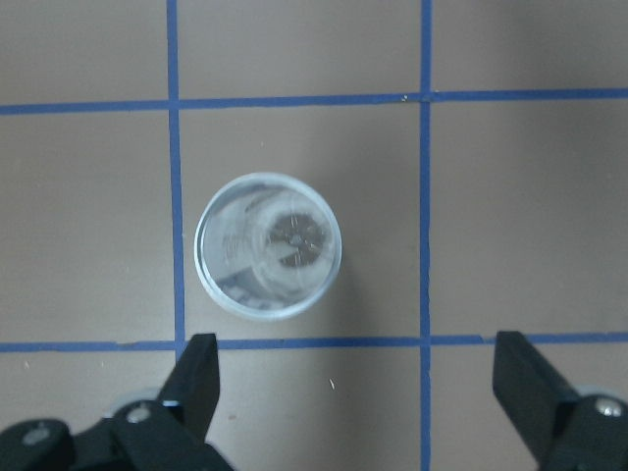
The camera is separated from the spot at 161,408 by 10.5 cm.
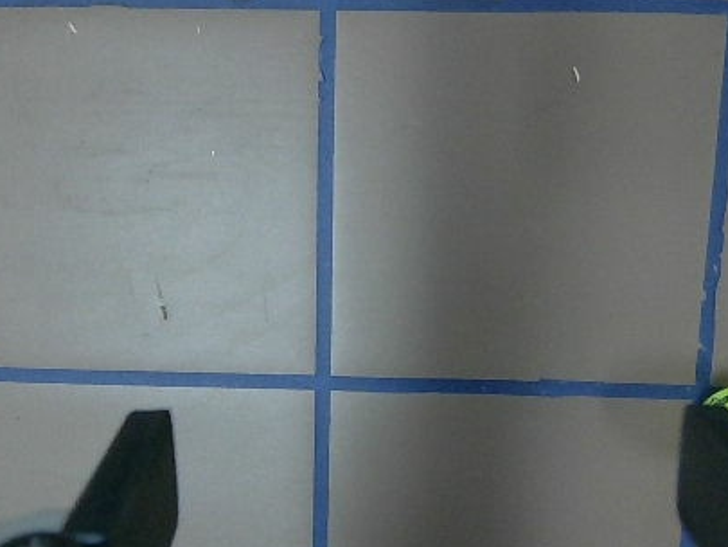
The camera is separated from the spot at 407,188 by 50.8 cm.
